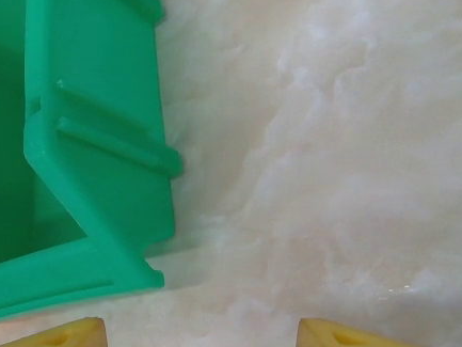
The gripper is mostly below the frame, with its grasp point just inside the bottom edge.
1. would 10 centimeters of forward travel leave the gripper short of the green container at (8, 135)
Reply YES or NO.
YES
2. Is the green container located at the right of the gripper, in this picture? Reply YES or NO.
NO
